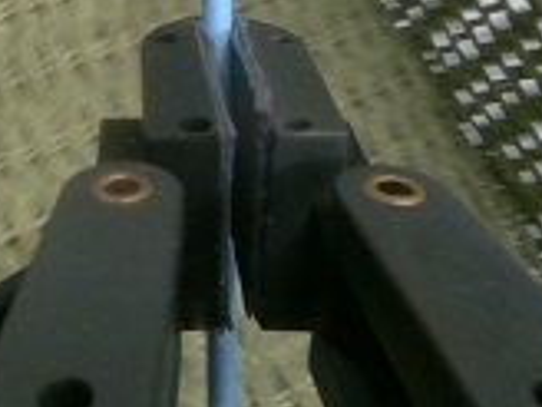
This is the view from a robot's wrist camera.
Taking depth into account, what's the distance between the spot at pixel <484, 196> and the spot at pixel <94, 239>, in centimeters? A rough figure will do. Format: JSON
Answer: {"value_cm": 22}
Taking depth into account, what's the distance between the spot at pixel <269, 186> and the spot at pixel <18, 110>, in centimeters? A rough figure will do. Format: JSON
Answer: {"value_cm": 15}
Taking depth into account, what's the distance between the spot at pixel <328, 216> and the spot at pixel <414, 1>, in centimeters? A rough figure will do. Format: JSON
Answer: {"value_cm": 20}
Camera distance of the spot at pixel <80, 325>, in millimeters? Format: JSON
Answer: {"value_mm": 60}
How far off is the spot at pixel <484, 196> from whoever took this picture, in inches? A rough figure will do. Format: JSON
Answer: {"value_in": 10}
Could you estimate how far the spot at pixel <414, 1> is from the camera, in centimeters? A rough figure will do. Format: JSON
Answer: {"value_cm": 26}
